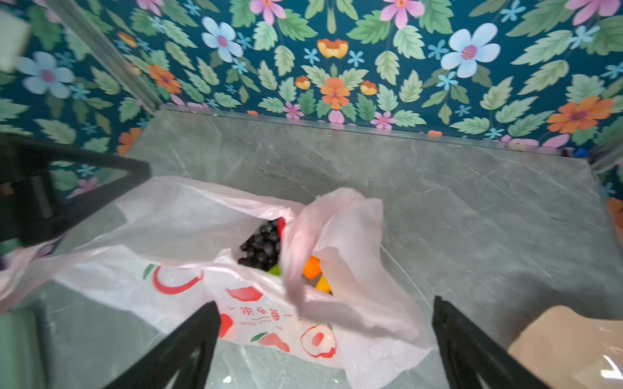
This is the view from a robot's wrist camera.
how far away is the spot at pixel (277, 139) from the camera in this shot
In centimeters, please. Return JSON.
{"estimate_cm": 57.4}
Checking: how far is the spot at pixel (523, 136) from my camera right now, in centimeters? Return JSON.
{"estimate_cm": 49.8}
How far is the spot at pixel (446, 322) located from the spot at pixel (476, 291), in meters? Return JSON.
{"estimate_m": 0.383}
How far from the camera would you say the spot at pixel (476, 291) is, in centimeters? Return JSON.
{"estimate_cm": 37.7}
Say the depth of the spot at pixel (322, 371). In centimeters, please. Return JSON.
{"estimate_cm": 34.8}
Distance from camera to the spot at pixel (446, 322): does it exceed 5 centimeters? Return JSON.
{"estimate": true}
